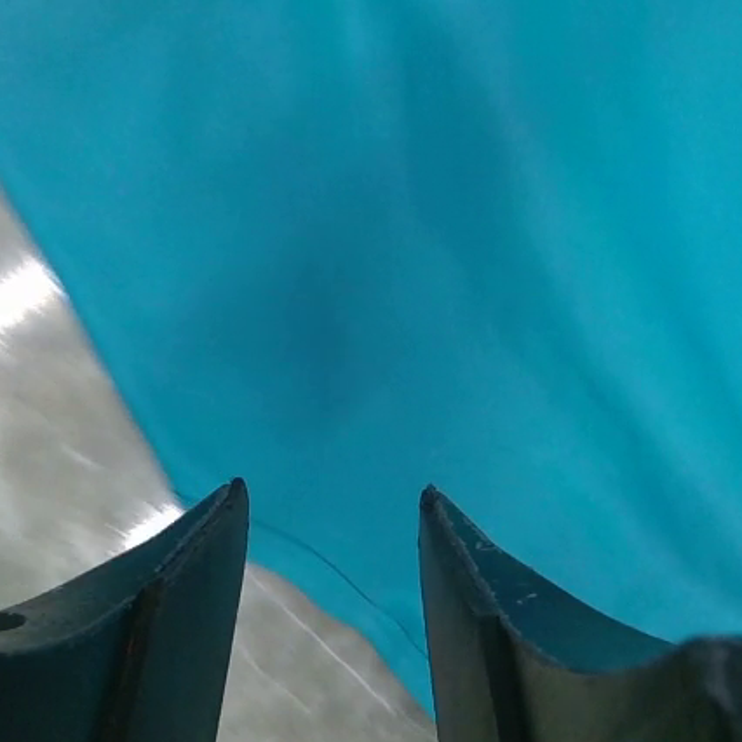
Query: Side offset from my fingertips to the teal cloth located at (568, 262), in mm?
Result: right: 72
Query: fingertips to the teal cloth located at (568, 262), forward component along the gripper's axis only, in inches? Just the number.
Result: 4.0
